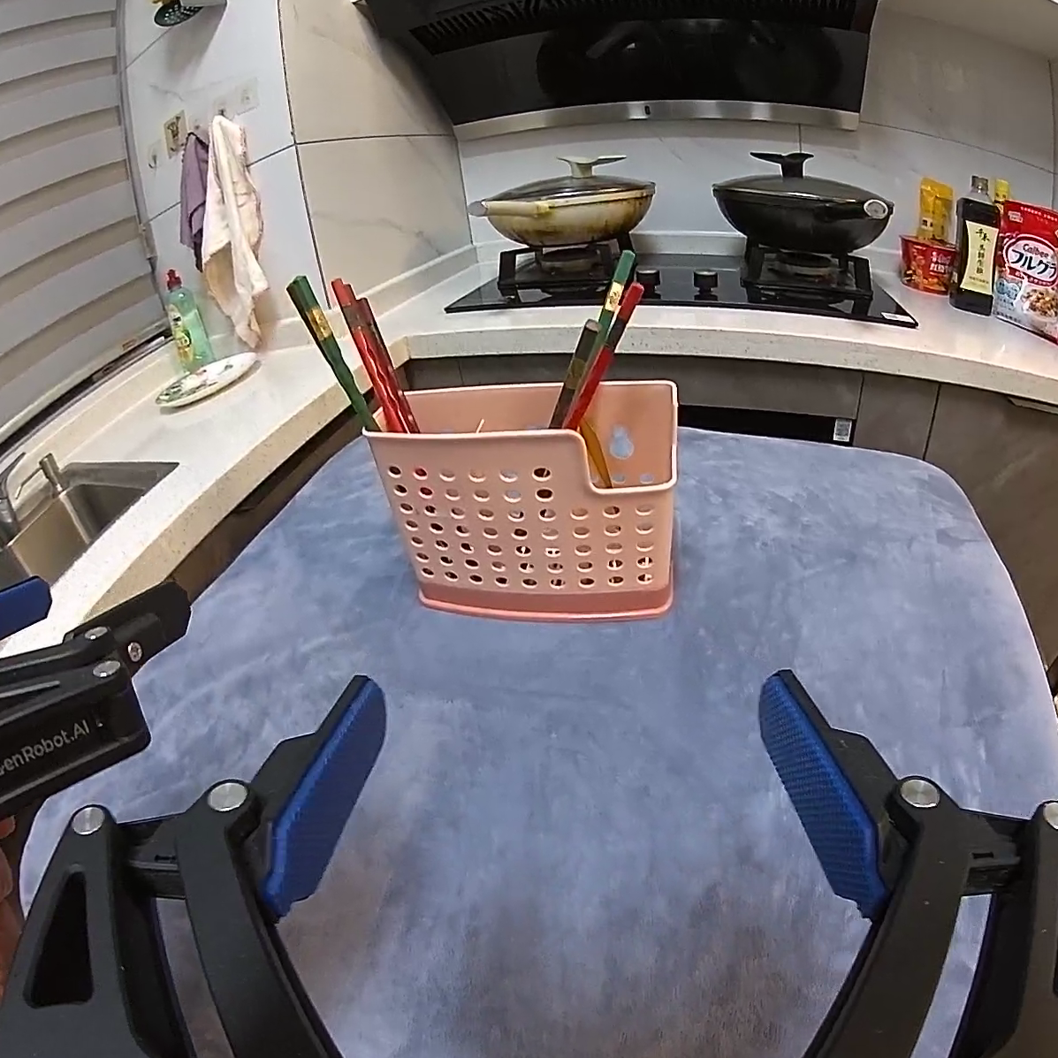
Estimate the pink perforated utensil holder's real width, not how big it looks in the image. (in cm) Roughly is fine.
18

The pink perforated utensil holder at pixel [507, 529] is how far from the green chopstick at pixel [301, 290] (cm)? Roughly is fine.
19

i need the depth for the blue-grey cloth at pixel [576, 880]
(in cm) Roughly is fine.
23

